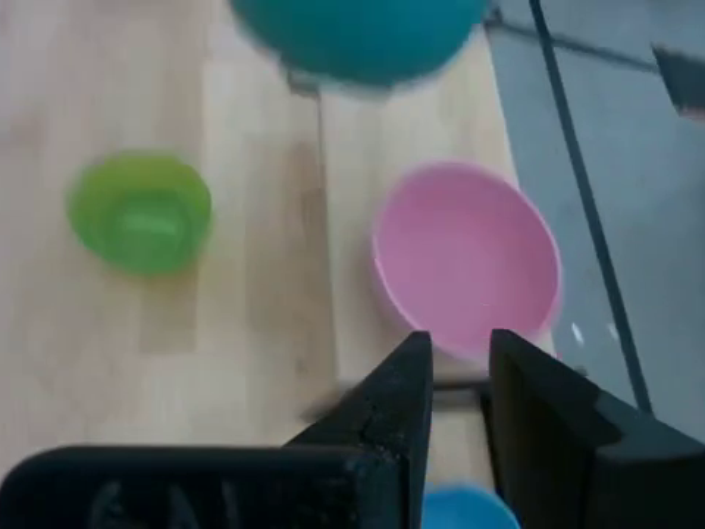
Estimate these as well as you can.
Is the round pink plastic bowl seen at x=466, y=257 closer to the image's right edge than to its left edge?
yes
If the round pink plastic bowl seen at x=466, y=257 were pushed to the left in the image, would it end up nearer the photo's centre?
yes
